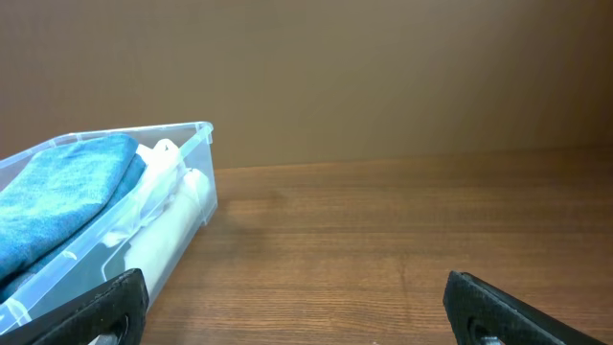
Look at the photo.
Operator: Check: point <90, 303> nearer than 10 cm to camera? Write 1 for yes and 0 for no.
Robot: 1
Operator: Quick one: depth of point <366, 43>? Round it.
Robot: 53 cm
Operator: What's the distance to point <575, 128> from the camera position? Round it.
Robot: 57 cm
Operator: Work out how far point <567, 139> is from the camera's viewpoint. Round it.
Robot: 58 cm
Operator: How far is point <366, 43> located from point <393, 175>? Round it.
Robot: 23 cm
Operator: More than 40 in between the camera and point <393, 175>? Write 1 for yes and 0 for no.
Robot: 0
